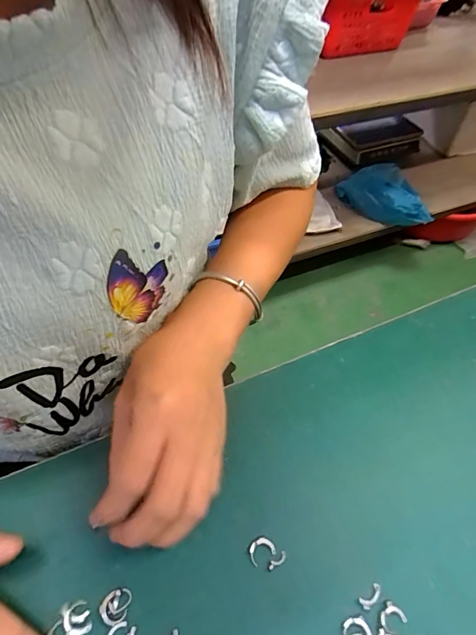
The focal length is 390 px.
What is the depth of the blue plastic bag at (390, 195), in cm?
119.6
